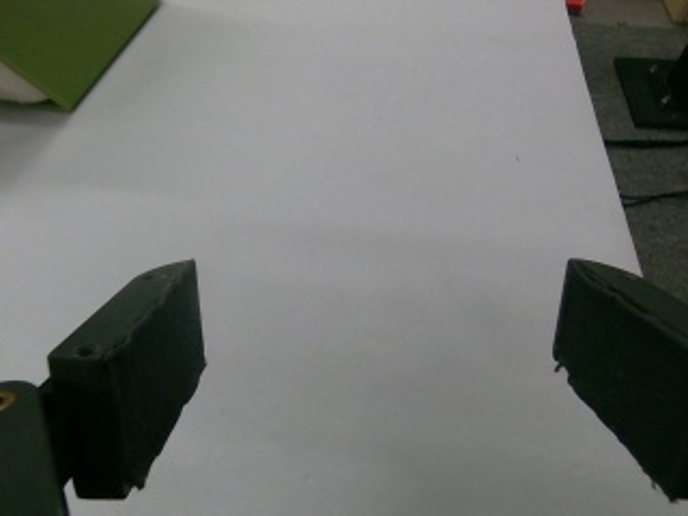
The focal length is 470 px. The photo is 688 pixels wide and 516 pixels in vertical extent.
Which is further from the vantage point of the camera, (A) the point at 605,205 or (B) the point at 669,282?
(B) the point at 669,282

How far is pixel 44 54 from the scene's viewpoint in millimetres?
217

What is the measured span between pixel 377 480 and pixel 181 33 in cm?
27.2

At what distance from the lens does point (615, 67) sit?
1.41 metres

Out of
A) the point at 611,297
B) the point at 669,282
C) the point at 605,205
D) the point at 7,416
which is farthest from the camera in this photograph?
the point at 669,282

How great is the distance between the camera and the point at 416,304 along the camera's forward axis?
0.17 metres

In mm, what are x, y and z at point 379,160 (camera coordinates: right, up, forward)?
(16, 45, 215)

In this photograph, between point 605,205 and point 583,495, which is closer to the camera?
point 583,495

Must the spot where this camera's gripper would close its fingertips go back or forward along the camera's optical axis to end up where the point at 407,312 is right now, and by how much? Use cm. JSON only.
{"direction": "forward", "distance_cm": 5.8}

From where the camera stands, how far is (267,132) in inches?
9.00

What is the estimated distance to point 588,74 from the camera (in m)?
1.41

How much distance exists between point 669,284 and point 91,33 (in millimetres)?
1123

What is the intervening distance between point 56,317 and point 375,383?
121 millimetres

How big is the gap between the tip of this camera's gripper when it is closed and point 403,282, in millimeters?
67

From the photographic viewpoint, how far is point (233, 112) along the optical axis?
0.781 feet

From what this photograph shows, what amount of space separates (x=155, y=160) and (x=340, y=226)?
0.320 feet

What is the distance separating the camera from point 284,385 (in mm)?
156

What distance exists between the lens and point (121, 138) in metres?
0.23

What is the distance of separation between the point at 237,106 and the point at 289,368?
146mm

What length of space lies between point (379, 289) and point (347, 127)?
3.65 inches

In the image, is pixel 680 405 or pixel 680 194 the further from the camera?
pixel 680 194

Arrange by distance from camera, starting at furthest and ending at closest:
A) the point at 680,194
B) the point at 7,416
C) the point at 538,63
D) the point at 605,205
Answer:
the point at 680,194, the point at 538,63, the point at 605,205, the point at 7,416

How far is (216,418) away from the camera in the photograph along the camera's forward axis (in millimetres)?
151

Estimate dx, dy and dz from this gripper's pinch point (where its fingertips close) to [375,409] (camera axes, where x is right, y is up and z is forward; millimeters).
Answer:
(2, -43, 39)

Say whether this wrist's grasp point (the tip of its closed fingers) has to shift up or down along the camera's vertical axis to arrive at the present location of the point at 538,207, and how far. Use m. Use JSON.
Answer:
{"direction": "up", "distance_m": 0.028}

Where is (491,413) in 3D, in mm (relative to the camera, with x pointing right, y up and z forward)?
(47, -50, 149)

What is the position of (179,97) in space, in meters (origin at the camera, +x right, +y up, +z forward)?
(-0.087, 0.085, 0.247)
